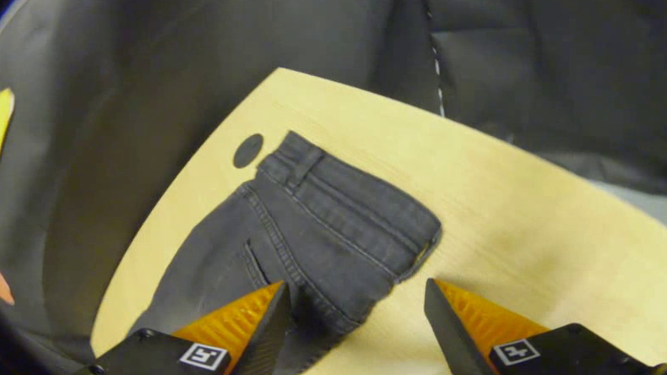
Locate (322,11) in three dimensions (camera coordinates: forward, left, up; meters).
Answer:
(0.398, 0.029, 0.364)

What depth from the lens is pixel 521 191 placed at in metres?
0.140

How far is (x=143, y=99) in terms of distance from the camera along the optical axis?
0.330 meters

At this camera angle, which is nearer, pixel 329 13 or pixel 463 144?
pixel 463 144

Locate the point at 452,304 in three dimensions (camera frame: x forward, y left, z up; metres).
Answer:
(0.107, -0.054, -0.063)

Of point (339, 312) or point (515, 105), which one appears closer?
point (339, 312)

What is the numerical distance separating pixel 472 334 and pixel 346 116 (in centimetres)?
23.4

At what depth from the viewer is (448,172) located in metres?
0.174

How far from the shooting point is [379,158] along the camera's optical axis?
0.210 m

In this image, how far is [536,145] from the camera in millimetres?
679

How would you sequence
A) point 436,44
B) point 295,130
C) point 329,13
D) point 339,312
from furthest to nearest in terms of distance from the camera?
1. point 436,44
2. point 329,13
3. point 295,130
4. point 339,312

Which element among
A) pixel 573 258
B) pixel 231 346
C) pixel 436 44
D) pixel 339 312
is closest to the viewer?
pixel 231 346

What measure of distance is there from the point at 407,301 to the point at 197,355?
12.2 cm

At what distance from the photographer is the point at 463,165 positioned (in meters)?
0.170

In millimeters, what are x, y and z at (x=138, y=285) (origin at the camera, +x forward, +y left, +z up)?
(316, 306, -174)

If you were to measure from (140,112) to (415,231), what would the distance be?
0.436 meters

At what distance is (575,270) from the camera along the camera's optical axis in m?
0.098

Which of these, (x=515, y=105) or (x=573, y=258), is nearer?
(x=573, y=258)

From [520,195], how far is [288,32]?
18.33 inches

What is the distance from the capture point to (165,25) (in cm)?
28.4

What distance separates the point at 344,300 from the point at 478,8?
680 mm

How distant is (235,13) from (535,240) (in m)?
0.512

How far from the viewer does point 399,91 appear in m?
0.603
